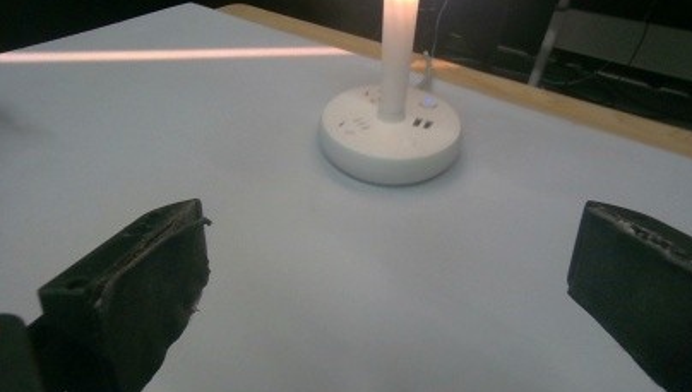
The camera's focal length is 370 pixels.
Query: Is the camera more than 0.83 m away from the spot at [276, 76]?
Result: Nope
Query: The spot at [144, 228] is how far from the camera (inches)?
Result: About 2.8 in from the camera.
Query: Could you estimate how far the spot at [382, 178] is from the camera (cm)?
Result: It's about 27.7 cm away.
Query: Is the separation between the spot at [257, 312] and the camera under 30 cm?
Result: Yep
